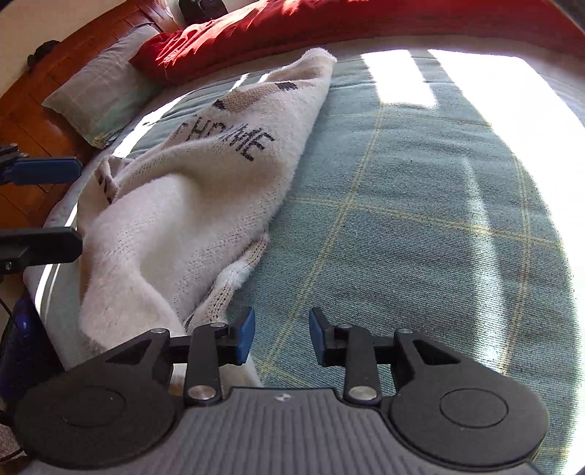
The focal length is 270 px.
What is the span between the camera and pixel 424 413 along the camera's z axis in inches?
1.75

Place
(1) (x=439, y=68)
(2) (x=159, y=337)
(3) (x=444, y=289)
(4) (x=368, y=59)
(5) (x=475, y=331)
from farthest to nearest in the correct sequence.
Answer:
(4) (x=368, y=59) > (1) (x=439, y=68) > (3) (x=444, y=289) > (5) (x=475, y=331) > (2) (x=159, y=337)

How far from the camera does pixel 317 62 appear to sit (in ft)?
1.13

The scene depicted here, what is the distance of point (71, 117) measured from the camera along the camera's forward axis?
28.14 inches

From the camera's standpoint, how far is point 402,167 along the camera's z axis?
0.755 ft

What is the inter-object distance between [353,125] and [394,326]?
0.785 ft

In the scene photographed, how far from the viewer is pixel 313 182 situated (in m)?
0.27

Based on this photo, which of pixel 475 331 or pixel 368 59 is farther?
pixel 368 59

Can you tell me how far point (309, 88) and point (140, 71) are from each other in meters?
1.00

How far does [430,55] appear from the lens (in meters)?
0.33

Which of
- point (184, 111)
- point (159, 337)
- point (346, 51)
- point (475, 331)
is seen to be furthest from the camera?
point (184, 111)

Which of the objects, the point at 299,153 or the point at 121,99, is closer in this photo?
the point at 299,153

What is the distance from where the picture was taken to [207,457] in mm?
36

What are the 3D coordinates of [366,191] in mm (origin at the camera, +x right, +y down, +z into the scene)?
(75, -53, 232)

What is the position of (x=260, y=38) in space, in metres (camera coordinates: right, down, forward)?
(-0.061, -0.577, 0.575)

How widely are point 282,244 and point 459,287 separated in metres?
0.15

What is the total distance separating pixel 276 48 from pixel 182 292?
0.68 meters

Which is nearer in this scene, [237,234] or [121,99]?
[237,234]

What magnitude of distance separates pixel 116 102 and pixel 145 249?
1.02 metres

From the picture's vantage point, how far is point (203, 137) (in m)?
0.26

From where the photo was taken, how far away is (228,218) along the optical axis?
0.24 metres

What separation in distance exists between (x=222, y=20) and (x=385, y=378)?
4.026 ft

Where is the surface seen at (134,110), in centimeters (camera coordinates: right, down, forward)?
(-60.8, -57.5, 88.4)
